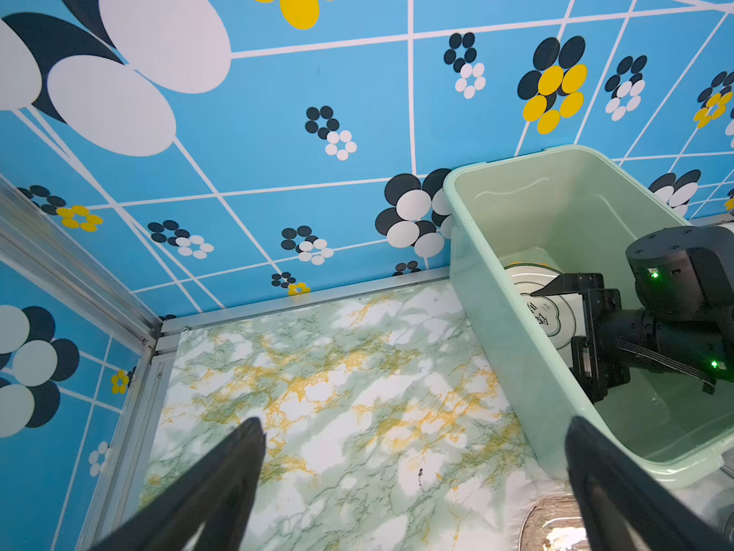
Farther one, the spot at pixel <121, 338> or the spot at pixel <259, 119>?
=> The spot at pixel <121, 338>
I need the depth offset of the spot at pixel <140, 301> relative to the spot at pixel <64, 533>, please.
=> 10.6 centimetres
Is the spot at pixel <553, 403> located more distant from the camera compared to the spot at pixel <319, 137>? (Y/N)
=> N
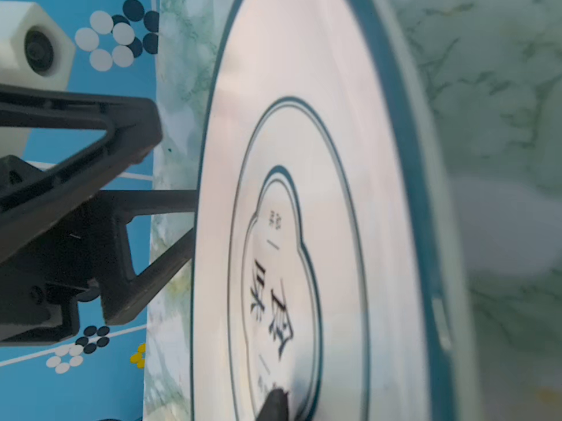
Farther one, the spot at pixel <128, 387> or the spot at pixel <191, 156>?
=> The spot at pixel <128, 387>
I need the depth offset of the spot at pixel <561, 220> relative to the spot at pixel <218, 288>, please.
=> -11.2 centimetres
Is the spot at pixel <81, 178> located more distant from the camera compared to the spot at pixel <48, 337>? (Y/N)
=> N
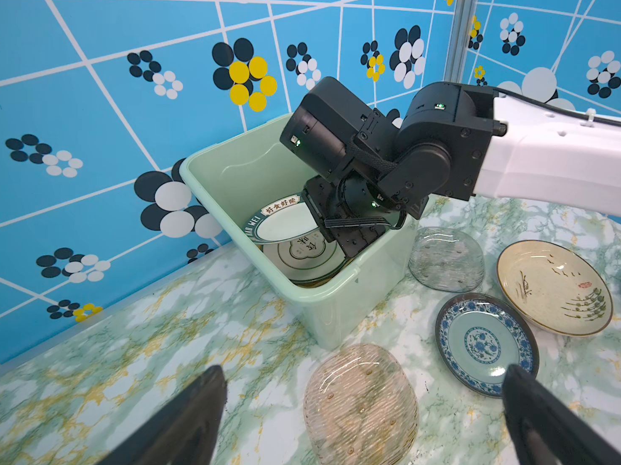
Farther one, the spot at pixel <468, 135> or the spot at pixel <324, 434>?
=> The spot at pixel <324, 434>
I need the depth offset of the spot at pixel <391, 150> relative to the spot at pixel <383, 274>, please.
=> -18.2 centimetres
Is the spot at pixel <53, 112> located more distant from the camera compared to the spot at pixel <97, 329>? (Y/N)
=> N
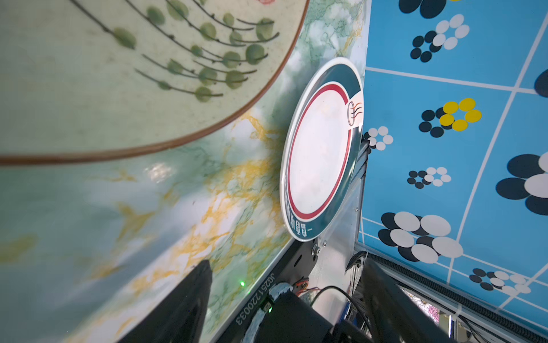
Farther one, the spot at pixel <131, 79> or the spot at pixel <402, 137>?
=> The spot at pixel <402, 137>
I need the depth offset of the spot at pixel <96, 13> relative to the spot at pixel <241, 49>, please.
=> -3.9 centimetres
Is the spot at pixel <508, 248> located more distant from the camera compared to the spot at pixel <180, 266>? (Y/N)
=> Y
